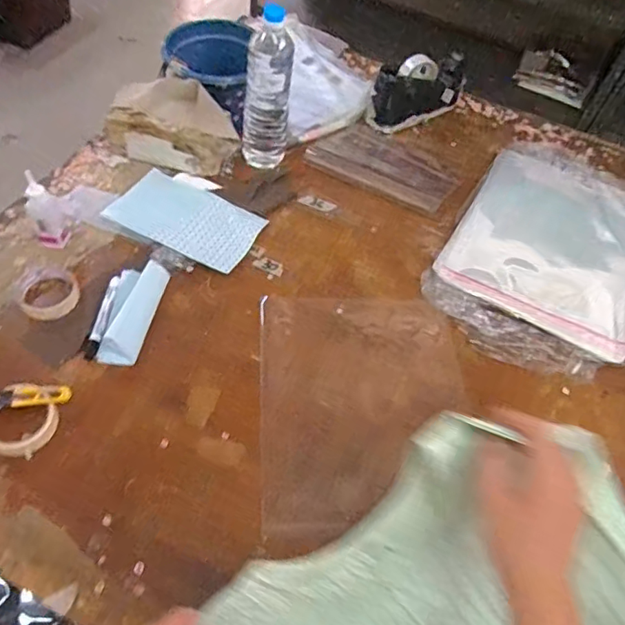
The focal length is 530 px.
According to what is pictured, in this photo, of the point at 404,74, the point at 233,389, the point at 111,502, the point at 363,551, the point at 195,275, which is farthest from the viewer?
the point at 404,74

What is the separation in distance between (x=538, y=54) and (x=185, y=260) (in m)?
1.985

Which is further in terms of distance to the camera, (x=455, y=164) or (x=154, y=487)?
(x=455, y=164)

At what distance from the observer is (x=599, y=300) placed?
0.874 metres

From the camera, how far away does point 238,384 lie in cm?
74.9

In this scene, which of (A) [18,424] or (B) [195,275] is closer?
(A) [18,424]

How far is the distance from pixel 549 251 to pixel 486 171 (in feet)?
0.719

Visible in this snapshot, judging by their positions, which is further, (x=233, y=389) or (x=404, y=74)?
(x=404, y=74)

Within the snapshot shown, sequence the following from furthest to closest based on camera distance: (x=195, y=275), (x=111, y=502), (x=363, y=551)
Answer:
(x=195, y=275) → (x=111, y=502) → (x=363, y=551)

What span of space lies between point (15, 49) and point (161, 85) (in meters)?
1.770

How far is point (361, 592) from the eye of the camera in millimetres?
445

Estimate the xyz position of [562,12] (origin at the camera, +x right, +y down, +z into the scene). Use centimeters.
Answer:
(97.2, -116.2, 220.0)

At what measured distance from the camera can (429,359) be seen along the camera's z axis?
79.4 centimetres

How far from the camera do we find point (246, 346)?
31.11 inches

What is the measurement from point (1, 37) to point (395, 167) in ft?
6.750

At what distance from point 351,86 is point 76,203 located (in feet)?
2.032

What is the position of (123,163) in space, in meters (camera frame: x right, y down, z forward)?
(-0.343, -0.267, 0.974)

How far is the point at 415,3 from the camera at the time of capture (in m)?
2.516

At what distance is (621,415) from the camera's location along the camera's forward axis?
0.799 meters

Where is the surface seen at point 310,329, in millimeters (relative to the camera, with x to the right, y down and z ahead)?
(-4, 27, 823)

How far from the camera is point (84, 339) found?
0.755m

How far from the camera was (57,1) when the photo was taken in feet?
7.811

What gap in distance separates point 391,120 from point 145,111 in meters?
0.477
